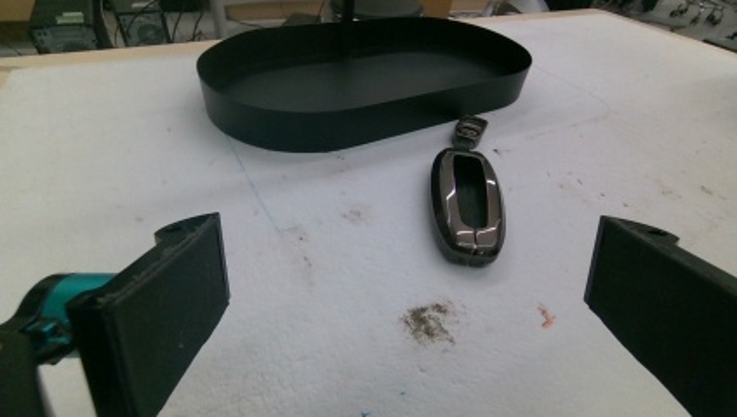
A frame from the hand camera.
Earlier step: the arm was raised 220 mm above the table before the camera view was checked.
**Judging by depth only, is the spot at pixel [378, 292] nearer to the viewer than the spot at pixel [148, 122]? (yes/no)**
yes

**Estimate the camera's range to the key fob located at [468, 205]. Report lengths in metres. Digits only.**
0.209

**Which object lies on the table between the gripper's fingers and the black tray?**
A key fob

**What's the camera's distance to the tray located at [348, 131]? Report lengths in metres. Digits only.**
0.252

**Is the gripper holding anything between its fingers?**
No

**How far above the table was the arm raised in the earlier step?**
220 mm

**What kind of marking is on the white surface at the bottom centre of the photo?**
A dark, speckled smudge

